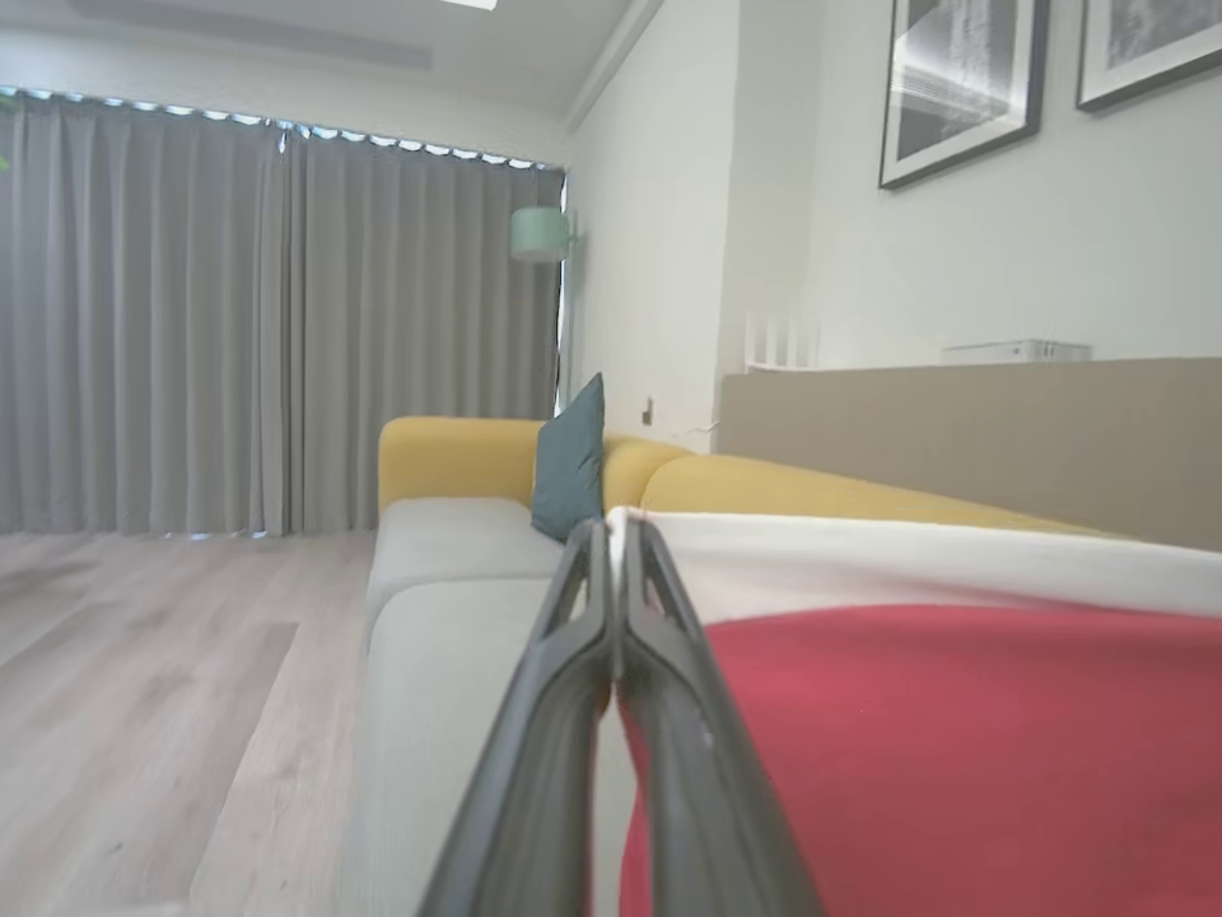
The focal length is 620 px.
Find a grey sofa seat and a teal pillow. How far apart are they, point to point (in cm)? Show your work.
Grey sofa seat: at (449, 536), depth ≈ 182.5 cm
Teal pillow: at (574, 434), depth ≈ 182.9 cm
Gap across the image ≈ 47.3 cm
Depth gap = 182.9 − 182.5 = 0.4 cm
Distance = √(gap across the image² + depth gap²) = √(47.3² + 0.4²) = 47.3 cm
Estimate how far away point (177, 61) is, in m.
2.808
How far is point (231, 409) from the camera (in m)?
3.091
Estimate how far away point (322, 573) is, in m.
2.597
